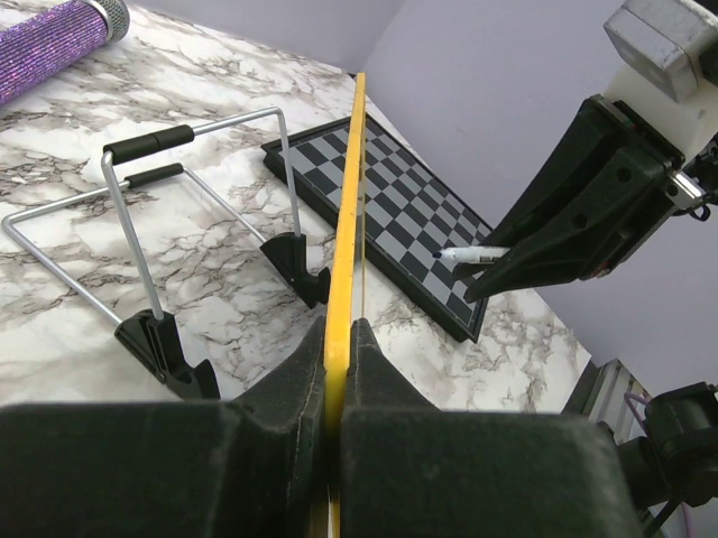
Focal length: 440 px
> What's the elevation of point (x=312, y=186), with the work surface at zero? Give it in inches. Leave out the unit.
0.8
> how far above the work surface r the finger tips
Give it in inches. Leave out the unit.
6.4
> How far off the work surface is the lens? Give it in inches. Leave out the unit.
10.3
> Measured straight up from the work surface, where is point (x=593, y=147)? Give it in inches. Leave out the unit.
9.6
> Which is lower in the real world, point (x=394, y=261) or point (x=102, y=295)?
point (x=102, y=295)
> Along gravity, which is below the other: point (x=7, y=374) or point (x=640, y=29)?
point (x=7, y=374)
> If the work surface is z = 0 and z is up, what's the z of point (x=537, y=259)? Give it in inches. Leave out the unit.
7.0
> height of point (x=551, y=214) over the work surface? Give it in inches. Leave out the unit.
7.9
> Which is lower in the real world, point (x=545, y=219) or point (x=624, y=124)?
point (x=545, y=219)
